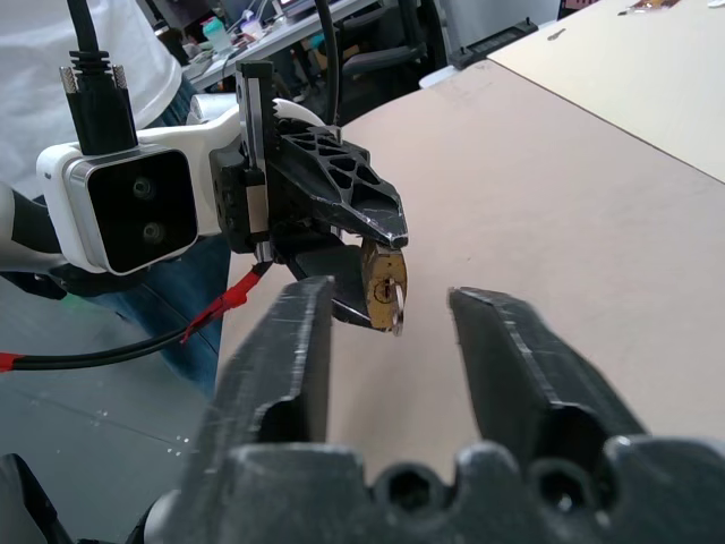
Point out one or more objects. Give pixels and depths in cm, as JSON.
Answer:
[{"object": "key", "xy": [397, 309], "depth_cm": 12.2}]

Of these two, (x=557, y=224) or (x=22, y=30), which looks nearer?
(x=557, y=224)

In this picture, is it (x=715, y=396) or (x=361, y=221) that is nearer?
(x=361, y=221)

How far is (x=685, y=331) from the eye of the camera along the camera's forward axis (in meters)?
0.222

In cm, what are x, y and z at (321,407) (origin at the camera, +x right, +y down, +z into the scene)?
(-0.5, 2.1, 6.8)

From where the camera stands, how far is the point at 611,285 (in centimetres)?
25.9

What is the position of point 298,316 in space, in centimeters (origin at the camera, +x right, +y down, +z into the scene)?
(-0.9, 0.8, 7.4)

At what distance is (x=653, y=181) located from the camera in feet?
0.993

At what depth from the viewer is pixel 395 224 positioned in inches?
4.67

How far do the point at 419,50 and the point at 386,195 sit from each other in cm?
111.0

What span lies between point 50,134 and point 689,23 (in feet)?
2.306

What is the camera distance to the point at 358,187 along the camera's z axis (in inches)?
5.14

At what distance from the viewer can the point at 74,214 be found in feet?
0.482

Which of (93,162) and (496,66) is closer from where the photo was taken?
(93,162)

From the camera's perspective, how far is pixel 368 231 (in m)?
0.120

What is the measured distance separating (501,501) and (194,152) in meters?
0.163

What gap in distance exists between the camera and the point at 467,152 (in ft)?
1.431

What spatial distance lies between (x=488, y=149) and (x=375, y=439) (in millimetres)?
297
